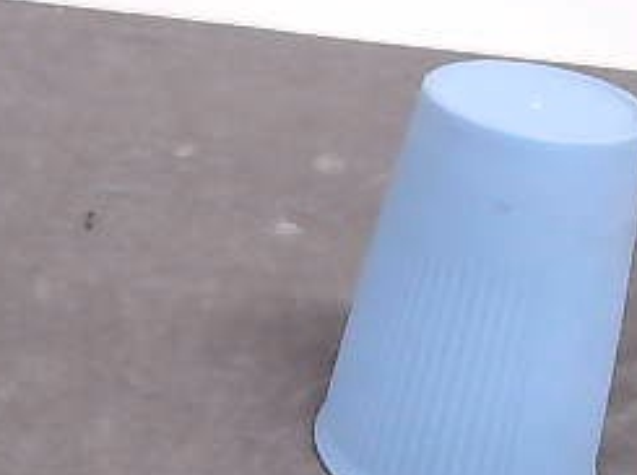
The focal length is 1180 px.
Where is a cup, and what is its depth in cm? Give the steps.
Location: (466, 403)
Opposite edges: (360, 278), (619, 320)
Apparent size = √((619 − 360)² + (320 − 278)²) = 262 px
Real size ≈ 6.9 cm
Distance from the camera = focal length × real size ÷ apparent size = 1180 × 6.9 ÷ 262 = 31.1 cm
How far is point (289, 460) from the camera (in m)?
0.34
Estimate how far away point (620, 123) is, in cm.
28.5
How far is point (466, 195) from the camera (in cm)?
28.2
